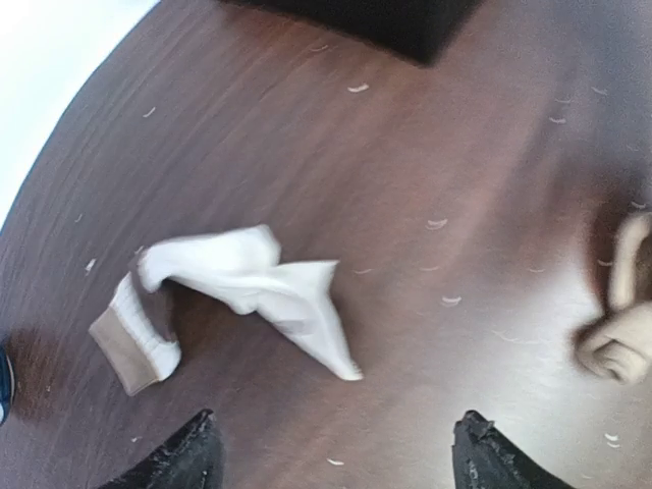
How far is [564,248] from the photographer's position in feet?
0.63

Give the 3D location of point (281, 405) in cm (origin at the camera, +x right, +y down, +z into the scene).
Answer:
(-3.3, 9.3, 19.6)

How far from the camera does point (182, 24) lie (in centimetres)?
27.1

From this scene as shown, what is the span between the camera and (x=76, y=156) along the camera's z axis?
0.842 feet

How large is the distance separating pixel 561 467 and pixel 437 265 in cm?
16.6

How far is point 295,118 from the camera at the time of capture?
9.07 inches

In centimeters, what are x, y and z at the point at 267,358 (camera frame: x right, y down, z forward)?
(-4.1, 6.3, 20.2)

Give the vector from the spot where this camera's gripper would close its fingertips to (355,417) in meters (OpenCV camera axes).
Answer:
(0.011, 0.044, 0.097)

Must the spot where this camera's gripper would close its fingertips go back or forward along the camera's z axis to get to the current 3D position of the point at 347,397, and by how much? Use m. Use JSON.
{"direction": "forward", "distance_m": 0.099}

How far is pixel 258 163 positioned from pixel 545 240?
7.86 inches

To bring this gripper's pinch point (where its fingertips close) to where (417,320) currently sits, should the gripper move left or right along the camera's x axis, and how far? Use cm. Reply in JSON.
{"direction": "right", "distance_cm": 4.7}

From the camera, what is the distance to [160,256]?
0.471 ft

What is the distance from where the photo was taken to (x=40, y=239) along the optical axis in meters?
0.25

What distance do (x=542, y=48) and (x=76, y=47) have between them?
0.46 metres

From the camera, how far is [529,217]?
0.20 m

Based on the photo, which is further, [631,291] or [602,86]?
[602,86]

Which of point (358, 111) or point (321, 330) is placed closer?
point (321, 330)

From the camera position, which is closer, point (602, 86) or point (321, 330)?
point (321, 330)

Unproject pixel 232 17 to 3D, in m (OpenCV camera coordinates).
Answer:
(-0.097, -0.225, 0.263)

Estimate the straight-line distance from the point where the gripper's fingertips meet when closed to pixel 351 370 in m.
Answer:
0.09

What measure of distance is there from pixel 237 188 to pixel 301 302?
9.5cm

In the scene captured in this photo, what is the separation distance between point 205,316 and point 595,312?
0.852 feet

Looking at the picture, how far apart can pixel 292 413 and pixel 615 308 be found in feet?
0.73

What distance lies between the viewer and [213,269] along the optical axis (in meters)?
0.15

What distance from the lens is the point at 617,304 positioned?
0.565 ft
